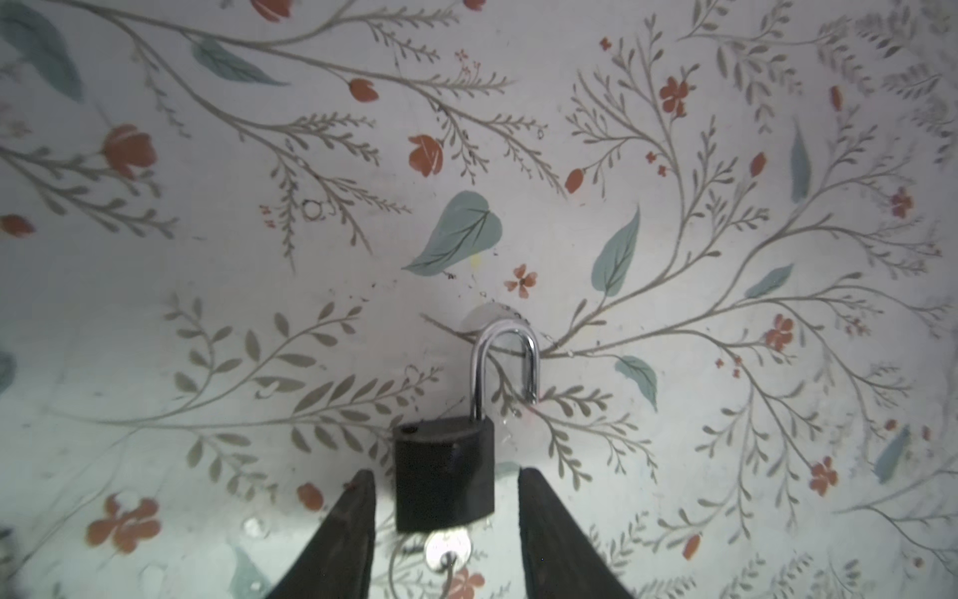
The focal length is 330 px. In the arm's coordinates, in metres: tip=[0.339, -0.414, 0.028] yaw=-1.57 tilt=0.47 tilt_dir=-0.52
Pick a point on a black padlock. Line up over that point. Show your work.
Black padlock: pixel (440, 456)
Where the gripper would land: (442, 475)
Error right in the picture ~ -0.001 m
Error up in the picture ~ 0.005 m
Picture right, in the arm's axes = (cos(yaw), sin(yaw)) = (cos(-1.57), sin(-1.57)) = (0.001, -1.000)
Picture up, in the arm's axes = (-sin(yaw), cos(yaw)) = (1.000, 0.001)
Move = error right * picture right + error up * picture up = -0.001 * (0.001, -1.000) + 0.005 * (1.000, 0.001) = (0.005, 0.001) m
Goal = tip + move = (0.339, -0.414) + (0.005, 0.001) = (0.344, -0.413) m
Distance to move = sqrt(0.005**2 + 0.001**2) = 0.005 m
Lined up to begin with (within 0.02 m)? 0.005 < 0.02, so yes
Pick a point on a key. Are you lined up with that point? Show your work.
Key: pixel (449, 550)
Where the gripper would land: (442, 475)
Error right in the picture ~ 0.005 m
Error up in the picture ~ -0.032 m
Picture right, in the arm's axes = (cos(yaw), sin(yaw)) = (cos(-1.57), sin(-1.57)) = (0.001, -1.000)
Picture up, in the arm's axes = (-sin(yaw), cos(yaw)) = (1.000, 0.001)
Move = error right * picture right + error up * picture up = 0.005 * (0.001, -1.000) + (-0.032) * (1.000, 0.001) = (-0.032, -0.005) m
Goal = tip + move = (0.339, -0.414) + (-0.032, -0.005) = (0.307, -0.419) m
Distance to move = sqrt((-0.032)**2 + (-0.005)**2) = 0.032 m
Lined up (within 0.02 m)? 0.032 >= 0.02, so no
